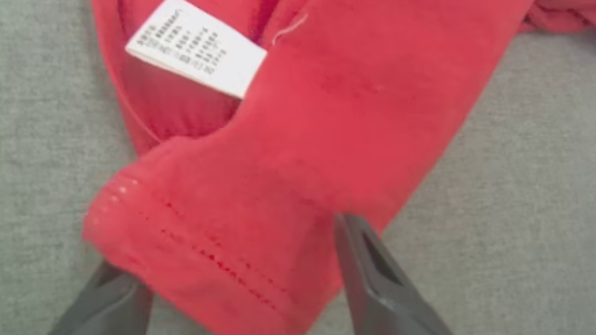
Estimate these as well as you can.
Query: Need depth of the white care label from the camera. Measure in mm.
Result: Depth: 125mm.
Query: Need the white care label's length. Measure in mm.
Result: About 34mm.
